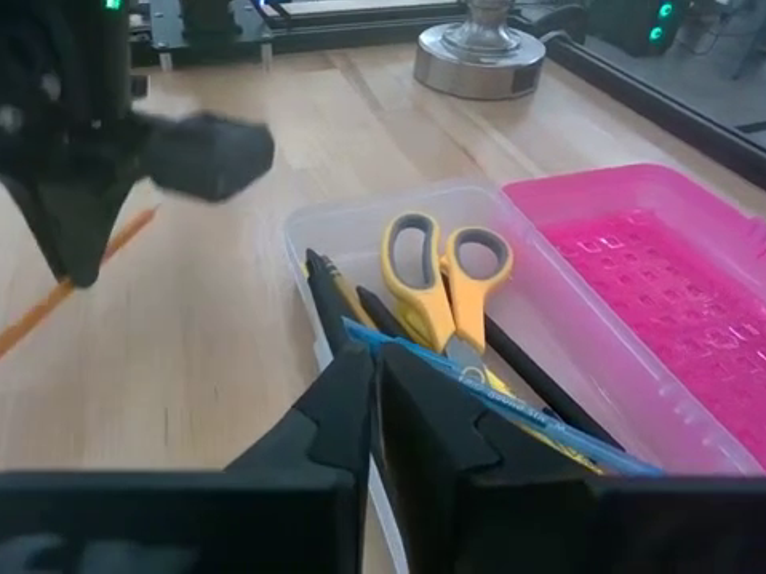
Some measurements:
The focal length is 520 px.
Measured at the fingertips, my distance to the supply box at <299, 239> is 7.9 inches.
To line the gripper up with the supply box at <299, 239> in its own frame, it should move 1.1 inches left and 1.0 inches down.
